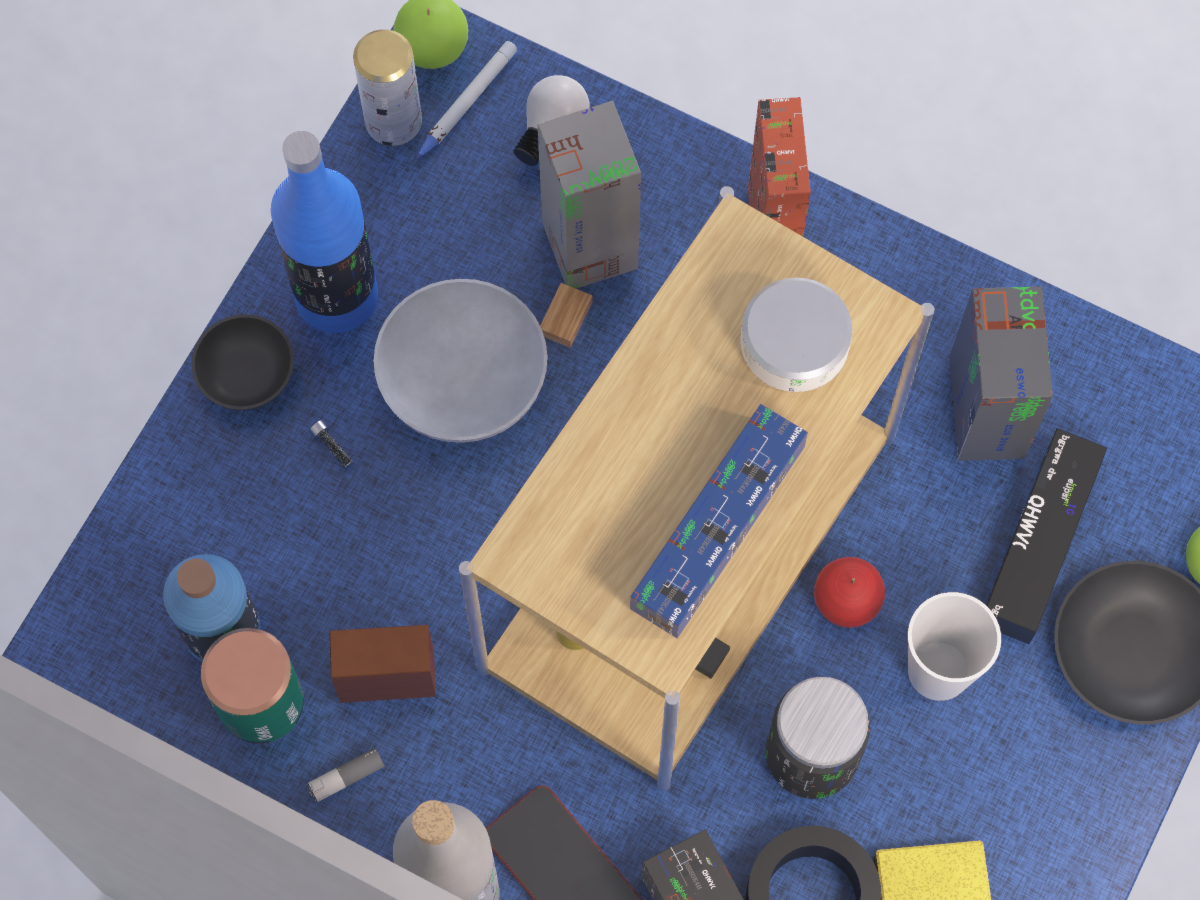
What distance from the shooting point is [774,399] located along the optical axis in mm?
2047

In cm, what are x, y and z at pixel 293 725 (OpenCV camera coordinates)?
(-26.2, 23.6, 225.6)

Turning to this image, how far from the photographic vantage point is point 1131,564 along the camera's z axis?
228.6cm

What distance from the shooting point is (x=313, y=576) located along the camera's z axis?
231.1cm

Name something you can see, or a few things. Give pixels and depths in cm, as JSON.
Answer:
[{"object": "can", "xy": [252, 685], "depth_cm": 216.5}, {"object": "cup", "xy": [951, 644], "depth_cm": 228.4}]

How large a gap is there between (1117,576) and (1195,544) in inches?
2.84

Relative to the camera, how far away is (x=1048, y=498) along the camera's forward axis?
7.518 ft

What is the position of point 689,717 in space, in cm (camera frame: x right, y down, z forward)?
(7.6, 22.8, 225.1)

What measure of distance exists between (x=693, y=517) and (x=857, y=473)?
38.3 cm

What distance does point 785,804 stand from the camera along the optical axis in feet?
7.359

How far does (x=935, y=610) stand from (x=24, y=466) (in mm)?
1370

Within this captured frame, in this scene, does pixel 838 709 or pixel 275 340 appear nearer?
pixel 838 709

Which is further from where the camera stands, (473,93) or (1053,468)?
(473,93)

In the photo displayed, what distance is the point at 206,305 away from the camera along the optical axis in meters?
3.244

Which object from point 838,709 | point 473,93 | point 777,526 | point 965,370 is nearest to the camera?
point 777,526

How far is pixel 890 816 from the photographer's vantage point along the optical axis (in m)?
2.240

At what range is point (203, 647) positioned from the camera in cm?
222.7

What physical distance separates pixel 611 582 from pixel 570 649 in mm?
283
